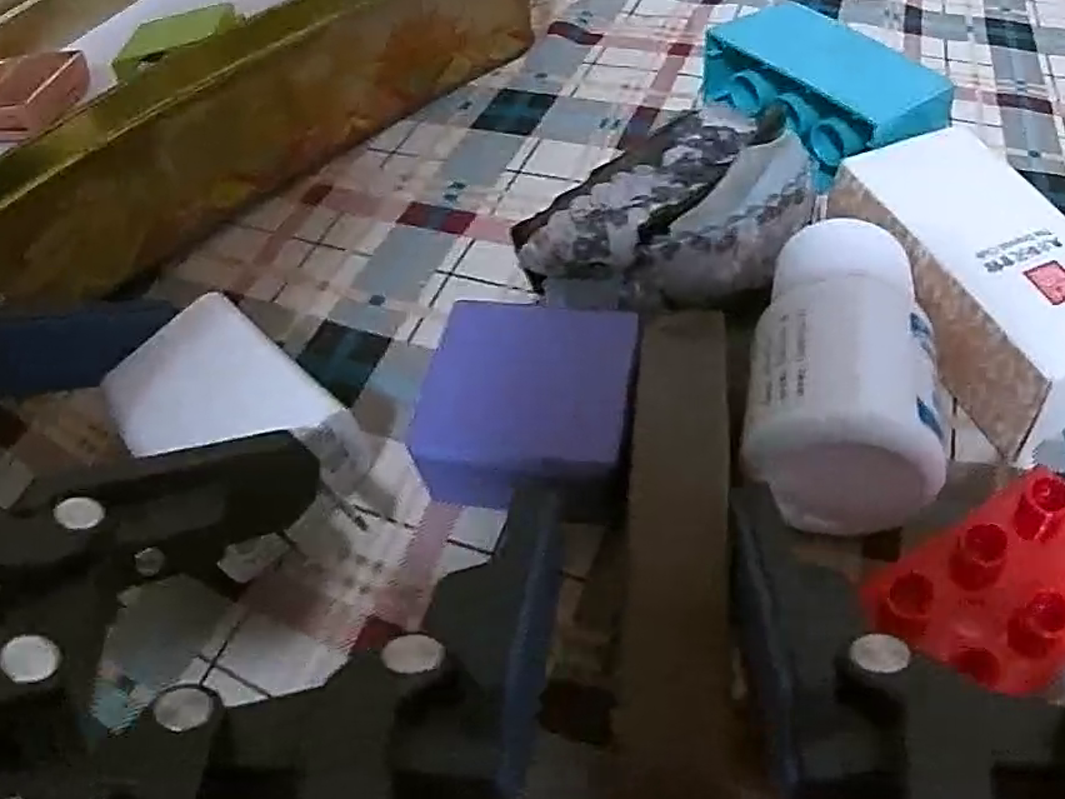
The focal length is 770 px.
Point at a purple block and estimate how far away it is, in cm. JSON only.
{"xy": [523, 399], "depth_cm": 13.7}
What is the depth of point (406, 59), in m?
0.22
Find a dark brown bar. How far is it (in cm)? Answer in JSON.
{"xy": [673, 574], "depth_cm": 10.5}
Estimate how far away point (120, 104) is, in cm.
15.4
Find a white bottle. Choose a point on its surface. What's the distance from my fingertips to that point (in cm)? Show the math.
Where the fingertips would meet: pixel (642, 520), depth ≈ 12.9 cm
White bottle: pixel (835, 386), depth ≈ 11.8 cm
Ahead = object depth - fingertip depth = 11.8 - 12.9 = -1.1 cm
Right of the fingertips ≈ 3.0 cm
Down from the fingertips ≈ -2.4 cm
Straight-line distance = sqrt(ahead^2 + right^2 + down^2) = sqrt((-1.1)^2 + 3.0^2 + (-2.4)^2) = 4.0 cm
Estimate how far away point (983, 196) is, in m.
0.16
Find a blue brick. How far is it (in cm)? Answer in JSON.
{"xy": [829, 80], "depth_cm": 19.0}
